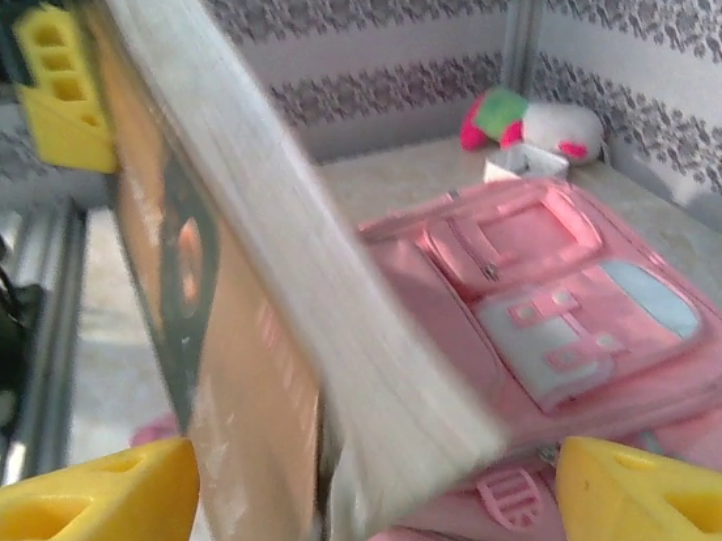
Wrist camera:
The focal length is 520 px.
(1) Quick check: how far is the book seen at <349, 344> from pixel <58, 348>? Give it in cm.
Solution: 50.8 centimeters
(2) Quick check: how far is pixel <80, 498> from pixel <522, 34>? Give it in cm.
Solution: 90.7 centimeters
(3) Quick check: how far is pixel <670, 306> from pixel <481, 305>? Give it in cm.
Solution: 15.1 centimeters
